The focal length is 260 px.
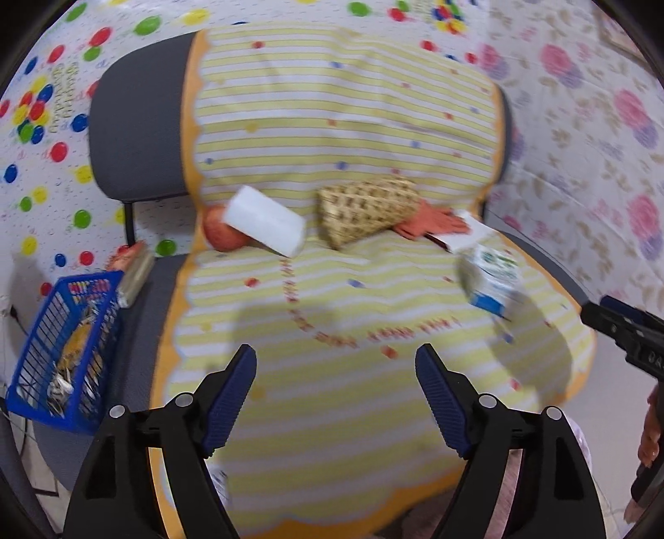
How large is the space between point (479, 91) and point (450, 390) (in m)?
0.564

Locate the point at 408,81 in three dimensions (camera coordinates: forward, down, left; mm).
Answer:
(312, -330, -122)

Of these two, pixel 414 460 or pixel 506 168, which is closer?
pixel 414 460

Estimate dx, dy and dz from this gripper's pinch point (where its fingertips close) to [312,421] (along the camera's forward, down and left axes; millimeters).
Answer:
(34, 65, 16)

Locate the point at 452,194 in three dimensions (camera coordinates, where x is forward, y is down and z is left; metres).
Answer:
(0.455, -0.177, -0.237)

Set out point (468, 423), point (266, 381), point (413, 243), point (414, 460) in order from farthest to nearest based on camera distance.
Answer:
point (413, 243), point (266, 381), point (414, 460), point (468, 423)

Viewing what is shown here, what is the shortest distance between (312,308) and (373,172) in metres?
0.254

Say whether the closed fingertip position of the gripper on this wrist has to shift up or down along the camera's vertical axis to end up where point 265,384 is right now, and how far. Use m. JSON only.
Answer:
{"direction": "down", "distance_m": 0.046}

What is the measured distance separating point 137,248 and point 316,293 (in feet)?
0.850

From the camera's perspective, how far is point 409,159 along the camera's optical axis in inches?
15.00

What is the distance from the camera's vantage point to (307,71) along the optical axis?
26.1 cm

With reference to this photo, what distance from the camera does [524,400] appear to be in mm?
181

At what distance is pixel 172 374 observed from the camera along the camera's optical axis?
0.182m

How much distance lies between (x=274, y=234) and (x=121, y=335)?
0.220 metres

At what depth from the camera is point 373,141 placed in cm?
34.3

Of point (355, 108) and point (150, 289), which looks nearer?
point (150, 289)

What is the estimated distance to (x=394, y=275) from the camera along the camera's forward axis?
29.9cm

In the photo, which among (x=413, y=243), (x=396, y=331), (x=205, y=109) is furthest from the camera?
(x=413, y=243)

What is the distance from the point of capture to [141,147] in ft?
0.816

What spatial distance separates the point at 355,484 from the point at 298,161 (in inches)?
14.47

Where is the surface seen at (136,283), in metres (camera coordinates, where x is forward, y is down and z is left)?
(0.254, 0.001, 0.250)

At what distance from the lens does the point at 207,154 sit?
0.946ft

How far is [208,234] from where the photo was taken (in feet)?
1.040

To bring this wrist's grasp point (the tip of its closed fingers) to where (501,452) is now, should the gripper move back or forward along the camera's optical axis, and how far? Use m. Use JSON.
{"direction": "back", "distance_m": 0.085}

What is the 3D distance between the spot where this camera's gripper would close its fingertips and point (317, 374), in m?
0.076

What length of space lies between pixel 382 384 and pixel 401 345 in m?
0.043

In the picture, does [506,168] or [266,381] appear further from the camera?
[506,168]
